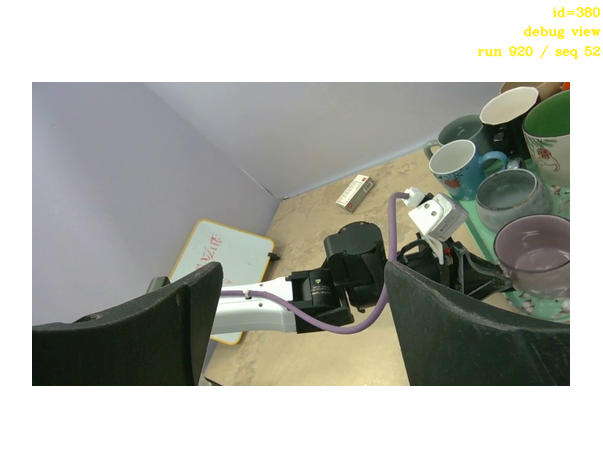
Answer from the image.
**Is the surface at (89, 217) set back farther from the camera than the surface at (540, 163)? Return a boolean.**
true

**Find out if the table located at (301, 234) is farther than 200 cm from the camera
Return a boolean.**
false

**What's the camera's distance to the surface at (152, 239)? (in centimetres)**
~84.1 cm

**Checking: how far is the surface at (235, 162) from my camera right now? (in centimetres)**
~108.1 cm

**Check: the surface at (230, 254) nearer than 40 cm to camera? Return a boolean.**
false

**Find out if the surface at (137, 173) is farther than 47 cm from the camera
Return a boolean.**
true

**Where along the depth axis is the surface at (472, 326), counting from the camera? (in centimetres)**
~7.2 cm

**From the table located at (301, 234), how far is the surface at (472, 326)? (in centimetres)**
~84.8 cm

